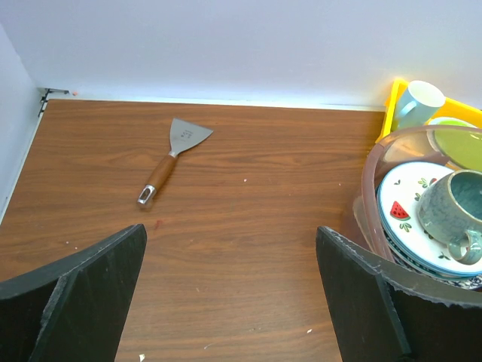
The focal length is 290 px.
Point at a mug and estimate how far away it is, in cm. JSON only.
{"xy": [449, 207], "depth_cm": 40.5}
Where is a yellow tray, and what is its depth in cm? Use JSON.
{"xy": [456, 109], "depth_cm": 69.8}
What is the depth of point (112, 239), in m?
0.117
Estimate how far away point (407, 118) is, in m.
0.642
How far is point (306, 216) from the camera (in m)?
0.531
